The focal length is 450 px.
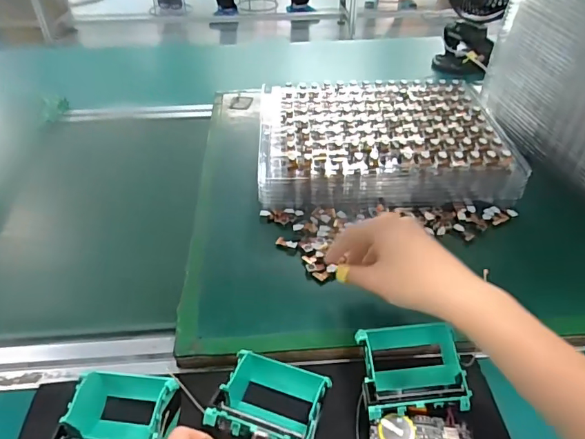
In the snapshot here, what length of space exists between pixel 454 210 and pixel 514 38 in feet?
0.90

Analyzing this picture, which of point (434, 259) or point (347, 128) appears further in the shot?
point (347, 128)

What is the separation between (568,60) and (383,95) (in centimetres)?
21.3

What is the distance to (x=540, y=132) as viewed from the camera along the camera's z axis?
0.57m

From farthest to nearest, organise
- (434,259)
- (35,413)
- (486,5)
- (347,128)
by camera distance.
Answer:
1. (486,5)
2. (347,128)
3. (35,413)
4. (434,259)

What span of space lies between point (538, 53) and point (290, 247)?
401mm

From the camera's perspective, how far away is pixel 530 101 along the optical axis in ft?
1.92

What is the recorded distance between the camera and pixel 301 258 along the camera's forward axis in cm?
43.9

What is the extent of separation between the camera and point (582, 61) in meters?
0.50

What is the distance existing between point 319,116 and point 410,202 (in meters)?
0.15

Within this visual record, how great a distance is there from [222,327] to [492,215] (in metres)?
0.31

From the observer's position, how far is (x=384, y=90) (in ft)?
2.04

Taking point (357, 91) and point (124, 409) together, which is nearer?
point (124, 409)

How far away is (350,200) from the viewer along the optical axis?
1.645 ft

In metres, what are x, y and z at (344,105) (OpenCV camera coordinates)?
(0.066, -0.144, 0.575)

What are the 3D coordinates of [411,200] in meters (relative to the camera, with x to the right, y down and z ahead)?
(0.132, -0.021, 0.501)

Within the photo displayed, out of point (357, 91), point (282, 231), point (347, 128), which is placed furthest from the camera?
point (357, 91)

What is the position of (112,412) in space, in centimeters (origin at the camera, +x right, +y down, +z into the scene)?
(-13.4, 14.3, 33.6)

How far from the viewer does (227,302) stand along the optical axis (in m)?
0.40

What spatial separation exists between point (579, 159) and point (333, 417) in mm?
404

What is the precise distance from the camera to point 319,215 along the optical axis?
0.48 meters

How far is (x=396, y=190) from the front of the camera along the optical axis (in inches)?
19.55

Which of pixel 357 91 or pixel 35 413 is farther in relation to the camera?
pixel 357 91
